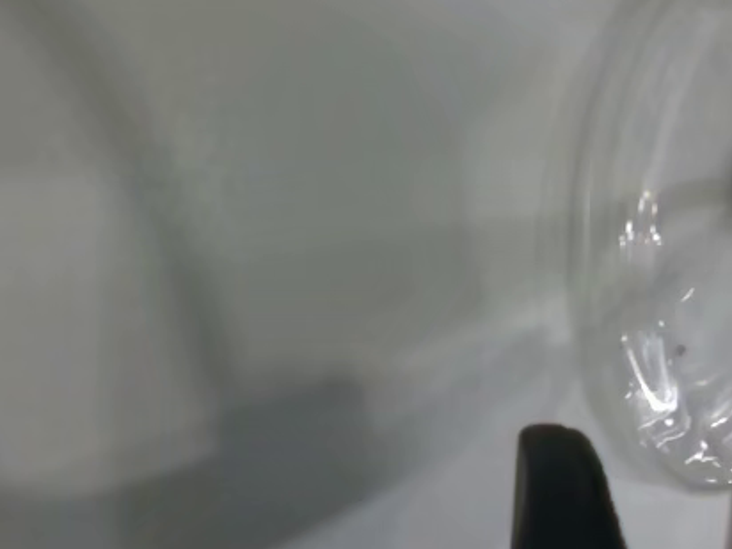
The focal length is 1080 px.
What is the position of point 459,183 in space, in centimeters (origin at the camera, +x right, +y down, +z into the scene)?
(1.3, -1.2, 14.6)

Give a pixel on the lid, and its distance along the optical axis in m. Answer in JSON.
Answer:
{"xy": [684, 263], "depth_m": 0.193}

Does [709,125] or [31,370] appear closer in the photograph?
[31,370]

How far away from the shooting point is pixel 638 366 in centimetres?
18.5

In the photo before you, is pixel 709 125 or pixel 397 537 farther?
pixel 709 125

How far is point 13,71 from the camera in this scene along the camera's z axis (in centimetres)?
9.9

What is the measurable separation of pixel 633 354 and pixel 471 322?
4.5 cm

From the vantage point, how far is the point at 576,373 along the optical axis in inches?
6.73

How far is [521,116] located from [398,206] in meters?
0.029

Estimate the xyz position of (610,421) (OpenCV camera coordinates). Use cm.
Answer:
(4.0, 2.4, 17.9)

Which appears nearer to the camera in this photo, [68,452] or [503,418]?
[68,452]

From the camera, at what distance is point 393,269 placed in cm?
13.8

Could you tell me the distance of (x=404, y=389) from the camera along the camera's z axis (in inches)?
5.57

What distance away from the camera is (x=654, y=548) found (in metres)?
0.194

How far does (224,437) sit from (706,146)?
0.115 m

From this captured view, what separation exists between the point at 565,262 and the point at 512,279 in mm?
14

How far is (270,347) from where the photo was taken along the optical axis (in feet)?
0.408

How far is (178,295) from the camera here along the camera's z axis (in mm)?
114
